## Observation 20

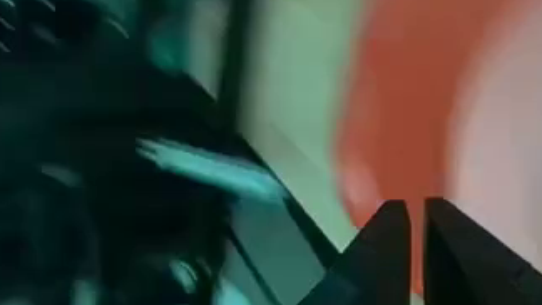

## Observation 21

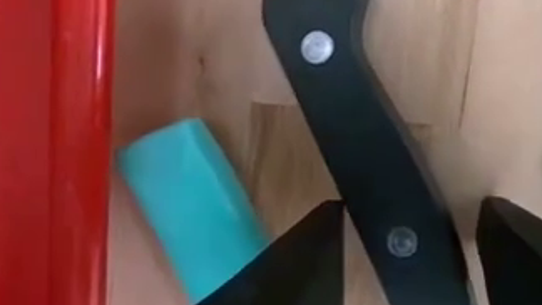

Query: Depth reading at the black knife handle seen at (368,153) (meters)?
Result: around 0.089 m
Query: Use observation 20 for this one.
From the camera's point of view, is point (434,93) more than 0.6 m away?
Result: no
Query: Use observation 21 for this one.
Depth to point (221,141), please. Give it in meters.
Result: around 0.103 m
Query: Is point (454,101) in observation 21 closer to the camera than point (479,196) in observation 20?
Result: yes
